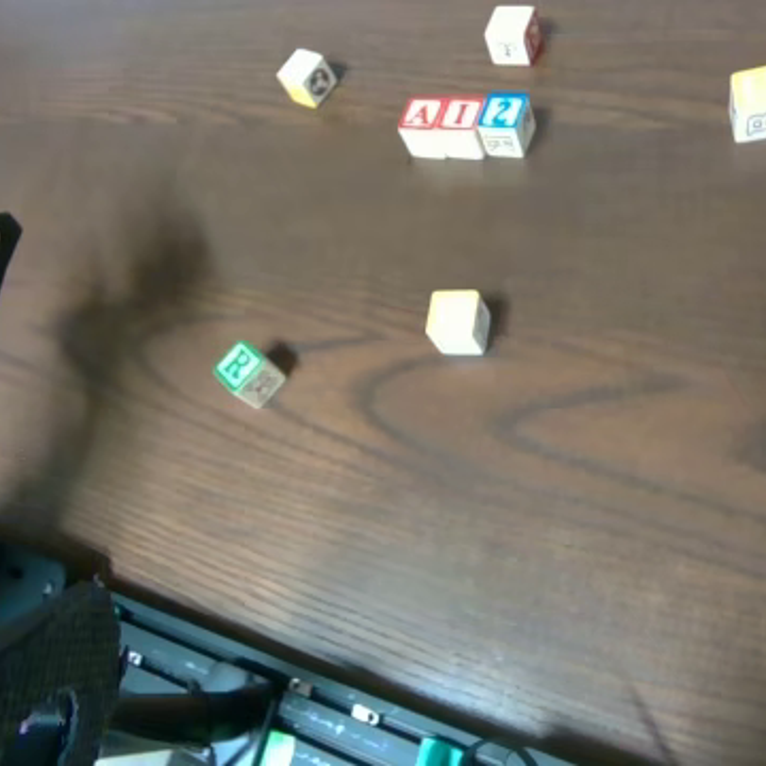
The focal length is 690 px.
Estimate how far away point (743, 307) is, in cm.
39.6
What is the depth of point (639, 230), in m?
0.437
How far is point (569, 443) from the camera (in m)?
0.398
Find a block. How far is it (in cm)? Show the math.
Pixel: (758, 88)
Edge pixels: (755, 69), (764, 136)
Size in the image = √((764 − 755)² + (136 − 69)²) = 68 px
True size ≈ 4.0 cm
Distance = focal length × true size / size in the image = 690 × 4.0 / 68 = 40.6 cm
